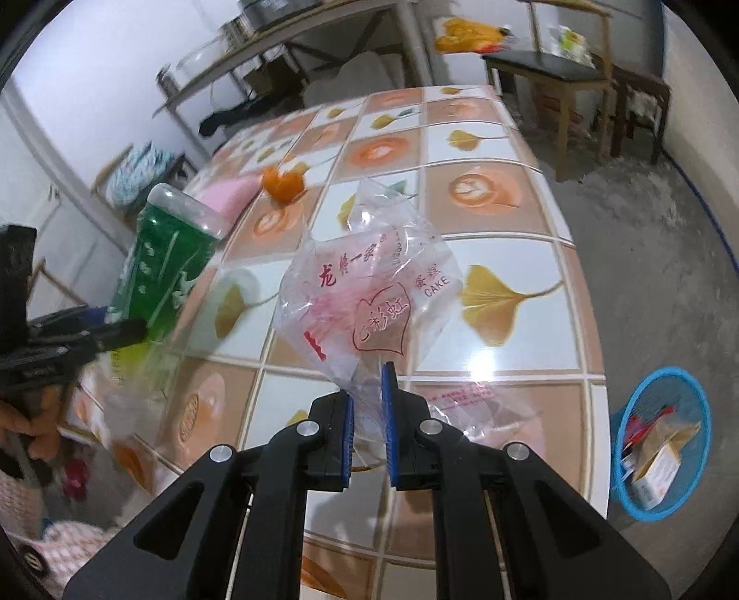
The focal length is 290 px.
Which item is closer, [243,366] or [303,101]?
[243,366]

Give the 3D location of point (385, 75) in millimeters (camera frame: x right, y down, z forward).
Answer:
(99, -1148, 1083)

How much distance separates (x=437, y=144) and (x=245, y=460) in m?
0.299

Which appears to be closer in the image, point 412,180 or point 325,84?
point 412,180

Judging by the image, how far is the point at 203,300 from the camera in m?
0.240

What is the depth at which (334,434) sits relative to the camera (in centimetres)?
7.5

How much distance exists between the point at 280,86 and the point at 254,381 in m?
1.968

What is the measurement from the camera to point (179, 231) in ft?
0.489

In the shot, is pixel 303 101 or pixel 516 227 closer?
pixel 516 227

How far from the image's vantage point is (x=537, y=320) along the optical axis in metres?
0.135

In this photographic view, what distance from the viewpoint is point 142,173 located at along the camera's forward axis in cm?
105.6

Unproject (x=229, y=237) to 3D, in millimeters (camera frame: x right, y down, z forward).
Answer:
(-151, -74, 283)

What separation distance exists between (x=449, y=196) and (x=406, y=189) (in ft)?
0.132

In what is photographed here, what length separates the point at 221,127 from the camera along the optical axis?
3.564ft

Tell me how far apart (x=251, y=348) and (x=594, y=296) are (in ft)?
2.574

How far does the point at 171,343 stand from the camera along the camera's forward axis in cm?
22.6

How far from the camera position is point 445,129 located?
0.873 ft

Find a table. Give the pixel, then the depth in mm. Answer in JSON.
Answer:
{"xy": [504, 259], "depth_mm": 161}
